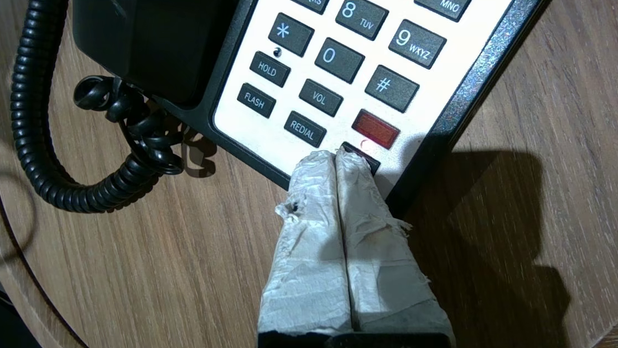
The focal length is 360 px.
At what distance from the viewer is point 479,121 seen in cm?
14.5

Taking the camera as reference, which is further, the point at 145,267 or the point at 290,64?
the point at 145,267

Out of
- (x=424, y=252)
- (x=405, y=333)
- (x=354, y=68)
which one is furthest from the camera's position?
(x=424, y=252)

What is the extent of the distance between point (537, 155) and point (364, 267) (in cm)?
10.0

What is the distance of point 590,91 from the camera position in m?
0.13

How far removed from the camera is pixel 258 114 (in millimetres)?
137

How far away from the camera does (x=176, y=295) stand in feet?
0.63

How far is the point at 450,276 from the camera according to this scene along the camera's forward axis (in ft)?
0.49

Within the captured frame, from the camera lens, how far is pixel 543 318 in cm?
13.8

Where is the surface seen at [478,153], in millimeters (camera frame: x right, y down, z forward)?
(69, -8, 145)

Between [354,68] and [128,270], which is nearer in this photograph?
[354,68]

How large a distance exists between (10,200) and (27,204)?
1.4cm

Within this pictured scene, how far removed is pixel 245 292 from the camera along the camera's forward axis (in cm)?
17.8

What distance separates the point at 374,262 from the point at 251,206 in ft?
0.34

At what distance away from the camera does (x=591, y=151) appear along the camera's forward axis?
0.436 feet

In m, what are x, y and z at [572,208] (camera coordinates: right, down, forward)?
(0.100, 0.013, 0.135)

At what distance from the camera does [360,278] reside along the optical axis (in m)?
0.08

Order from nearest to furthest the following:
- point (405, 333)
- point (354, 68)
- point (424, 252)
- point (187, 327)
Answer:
point (405, 333)
point (354, 68)
point (424, 252)
point (187, 327)

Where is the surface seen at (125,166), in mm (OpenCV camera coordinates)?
(-94, -4, 180)

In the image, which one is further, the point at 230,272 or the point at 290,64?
the point at 230,272

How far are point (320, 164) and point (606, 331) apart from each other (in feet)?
0.41
